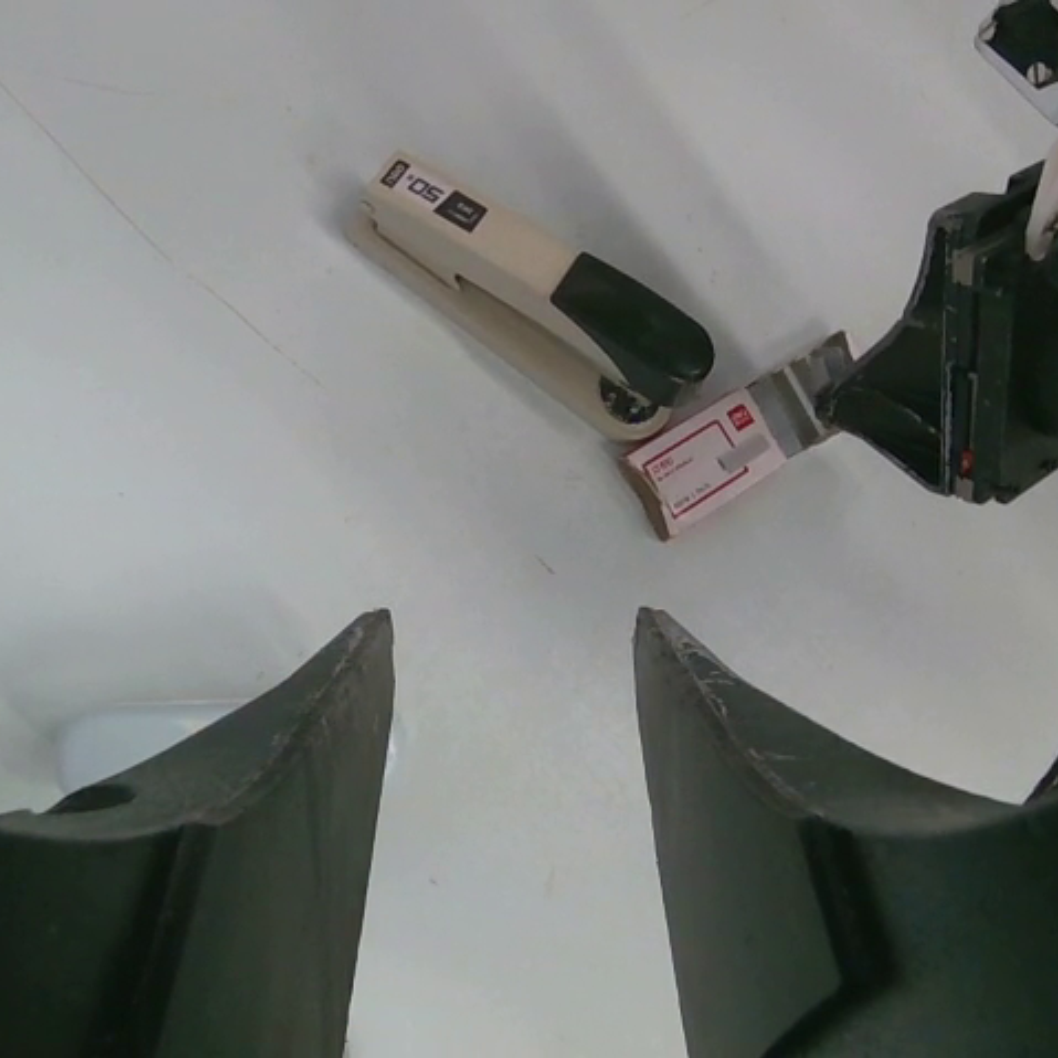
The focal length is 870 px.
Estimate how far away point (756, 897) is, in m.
0.08
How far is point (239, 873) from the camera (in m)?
0.07
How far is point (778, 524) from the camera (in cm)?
38.8
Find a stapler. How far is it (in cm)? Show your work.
Location: (597, 341)
Edge pixels: (380, 174), (679, 400)
Apparent span = sqrt((679 - 380)^2 + (400 - 174)^2) = 375 px
Physical span: about 14.5 cm
Depth = focal length * physical span / apparent span = 870 * 14.5 / 375 = 33.6 cm
